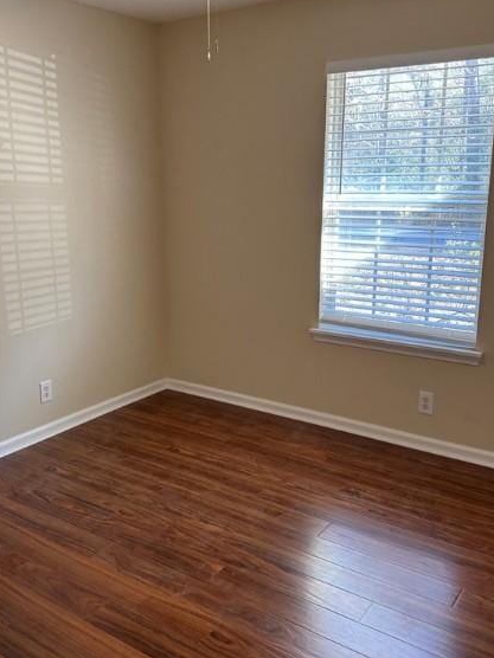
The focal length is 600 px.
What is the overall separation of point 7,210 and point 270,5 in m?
1.88

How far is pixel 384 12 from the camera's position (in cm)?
311

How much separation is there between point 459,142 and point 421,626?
7.29ft

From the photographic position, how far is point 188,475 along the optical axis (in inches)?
121

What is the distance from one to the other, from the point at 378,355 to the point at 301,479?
0.87 m

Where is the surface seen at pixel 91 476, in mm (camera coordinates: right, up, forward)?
(-802, -762, 3046)

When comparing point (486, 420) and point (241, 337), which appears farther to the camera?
point (241, 337)

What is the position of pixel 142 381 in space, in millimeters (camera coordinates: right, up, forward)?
(-743, -375, 4212)

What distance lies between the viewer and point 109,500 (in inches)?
111

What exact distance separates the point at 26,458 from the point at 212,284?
63.8 inches

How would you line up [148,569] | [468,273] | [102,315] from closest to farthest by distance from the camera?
[148,569], [468,273], [102,315]

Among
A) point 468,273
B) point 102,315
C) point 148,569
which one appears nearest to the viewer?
point 148,569

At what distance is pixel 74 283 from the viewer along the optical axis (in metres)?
3.55

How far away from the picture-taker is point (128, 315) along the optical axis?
401 centimetres

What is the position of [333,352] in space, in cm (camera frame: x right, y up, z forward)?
(52, -14, 360)

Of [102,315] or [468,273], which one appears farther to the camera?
[102,315]

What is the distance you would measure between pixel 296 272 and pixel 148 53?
175 cm

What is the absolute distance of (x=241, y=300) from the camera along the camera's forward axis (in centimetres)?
391

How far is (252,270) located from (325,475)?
1.39m

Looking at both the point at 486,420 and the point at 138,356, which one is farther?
the point at 138,356

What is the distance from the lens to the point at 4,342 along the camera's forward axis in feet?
10.5

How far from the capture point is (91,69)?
11.5 feet

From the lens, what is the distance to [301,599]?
7.09ft
